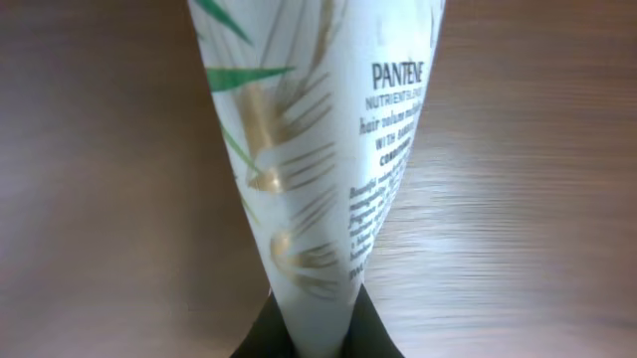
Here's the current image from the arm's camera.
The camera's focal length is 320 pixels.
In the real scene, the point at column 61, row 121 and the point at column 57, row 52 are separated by 0.023 meters, point to point.
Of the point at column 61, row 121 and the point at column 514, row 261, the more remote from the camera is the point at column 514, row 261.
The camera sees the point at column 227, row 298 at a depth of 0.154 meters.
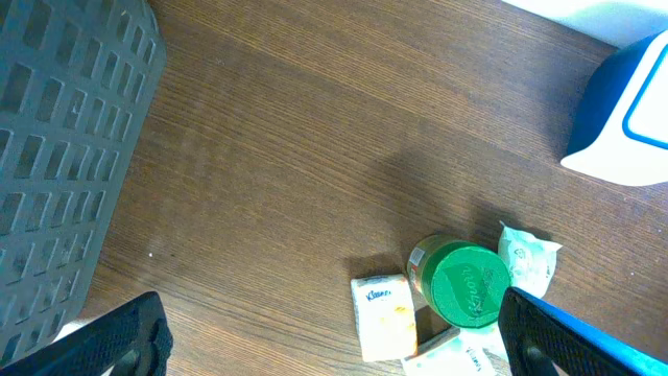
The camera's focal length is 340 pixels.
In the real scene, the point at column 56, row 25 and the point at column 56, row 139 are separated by 0.072 meters, point to point.
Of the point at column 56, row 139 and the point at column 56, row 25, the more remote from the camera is the point at column 56, row 139.
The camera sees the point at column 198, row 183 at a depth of 0.349 meters.
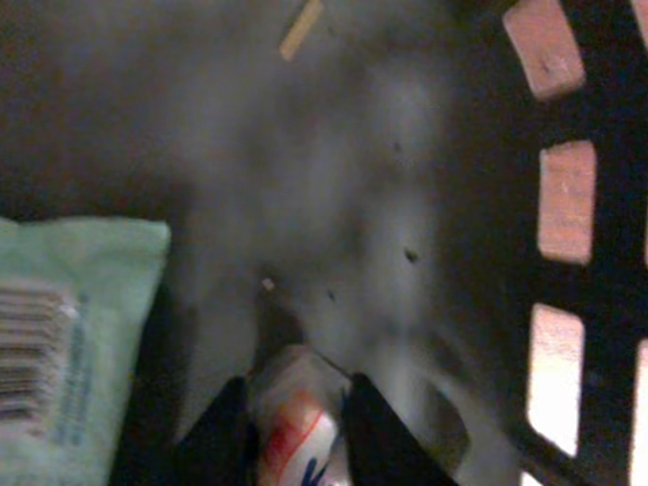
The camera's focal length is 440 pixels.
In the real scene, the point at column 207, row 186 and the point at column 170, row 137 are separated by 0.013 meters, point to point.
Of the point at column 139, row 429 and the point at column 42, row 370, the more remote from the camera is the point at column 139, row 429.
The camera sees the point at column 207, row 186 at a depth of 0.098 meters.
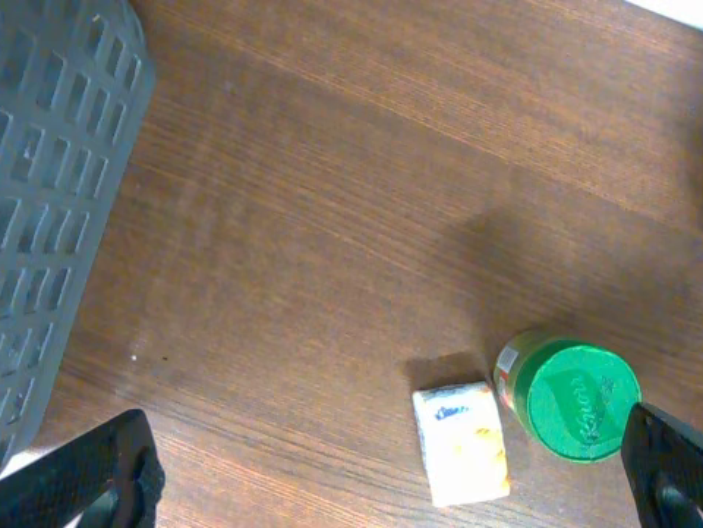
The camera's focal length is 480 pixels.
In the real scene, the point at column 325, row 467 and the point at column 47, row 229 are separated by 0.236 meters, point to point.
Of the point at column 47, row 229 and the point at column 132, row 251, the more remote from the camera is the point at column 132, row 251.
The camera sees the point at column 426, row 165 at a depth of 0.351 meters.
